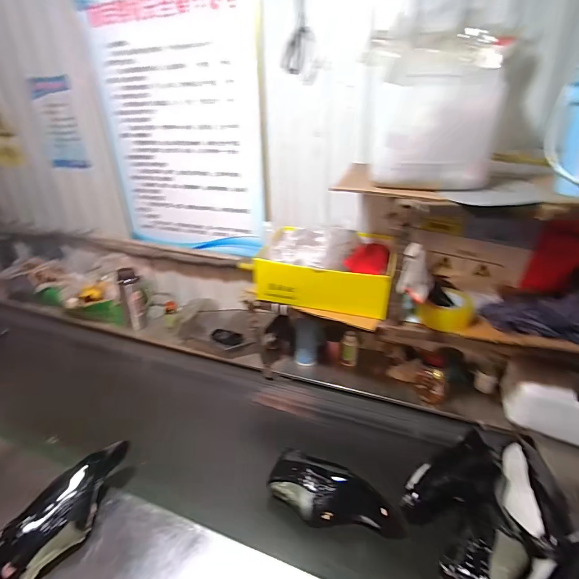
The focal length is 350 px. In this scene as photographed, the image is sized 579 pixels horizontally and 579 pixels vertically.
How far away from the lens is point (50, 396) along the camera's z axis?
1.270 m

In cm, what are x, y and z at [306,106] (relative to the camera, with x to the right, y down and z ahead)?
(4.6, -49.4, 94.0)

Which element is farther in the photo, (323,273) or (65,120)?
(65,120)

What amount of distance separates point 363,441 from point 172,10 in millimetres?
1201

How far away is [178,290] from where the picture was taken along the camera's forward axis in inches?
55.70

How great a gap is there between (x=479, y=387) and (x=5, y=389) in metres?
1.594

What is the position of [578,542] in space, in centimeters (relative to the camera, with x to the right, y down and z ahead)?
(49.9, 43.8, 60.2)

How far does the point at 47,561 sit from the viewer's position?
576mm

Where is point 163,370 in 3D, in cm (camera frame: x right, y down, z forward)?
(-46.6, 29.8, 128.4)

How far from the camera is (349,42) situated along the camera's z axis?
83.5cm

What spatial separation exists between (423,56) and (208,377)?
1084mm

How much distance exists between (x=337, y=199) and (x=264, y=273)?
0.326 meters

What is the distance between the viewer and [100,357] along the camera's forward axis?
134.1 cm

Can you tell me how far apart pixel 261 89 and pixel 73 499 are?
3.397 ft

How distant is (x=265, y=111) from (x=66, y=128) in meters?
0.827

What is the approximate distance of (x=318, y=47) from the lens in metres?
0.869

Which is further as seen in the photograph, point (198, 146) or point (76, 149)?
point (76, 149)

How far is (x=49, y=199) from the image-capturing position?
4.848ft

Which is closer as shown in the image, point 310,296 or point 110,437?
point 310,296

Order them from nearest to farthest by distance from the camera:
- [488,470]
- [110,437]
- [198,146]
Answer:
1. [488,470]
2. [198,146]
3. [110,437]

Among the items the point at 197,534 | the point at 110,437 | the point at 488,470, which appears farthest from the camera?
the point at 110,437

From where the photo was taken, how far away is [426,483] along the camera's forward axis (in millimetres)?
738

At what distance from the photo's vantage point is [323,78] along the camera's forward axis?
891 mm
